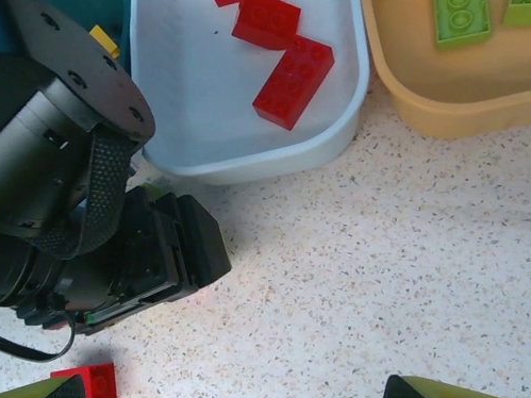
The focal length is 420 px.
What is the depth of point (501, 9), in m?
0.280
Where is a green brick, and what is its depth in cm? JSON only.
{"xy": [462, 3], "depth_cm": 28.3}
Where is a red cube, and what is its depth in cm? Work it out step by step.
Location: (267, 20)
Edge pixels: (239, 11), (296, 33)
Size in the image = sqrt((296 - 239)^2 + (33 - 11)^2) = 61 px
Real size: about 4.9 cm
Distance = focal length * real size / size in the image = 420 * 4.9 / 61 = 33.7 cm
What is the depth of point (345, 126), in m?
0.247
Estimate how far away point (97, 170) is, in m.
0.135
